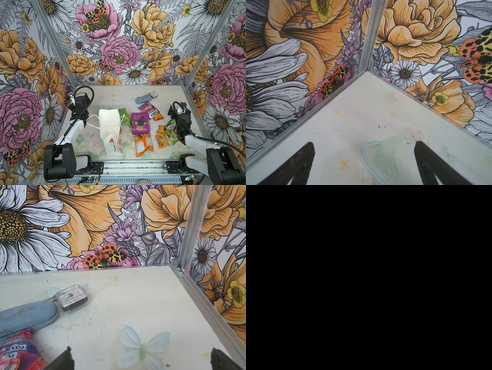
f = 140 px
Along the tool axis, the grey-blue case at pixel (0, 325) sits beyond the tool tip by 13.2 centimetres.
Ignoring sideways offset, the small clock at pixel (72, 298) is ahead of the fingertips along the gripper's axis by 21.3 centimetres.
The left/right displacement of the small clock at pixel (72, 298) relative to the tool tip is 15.9 centimetres left.
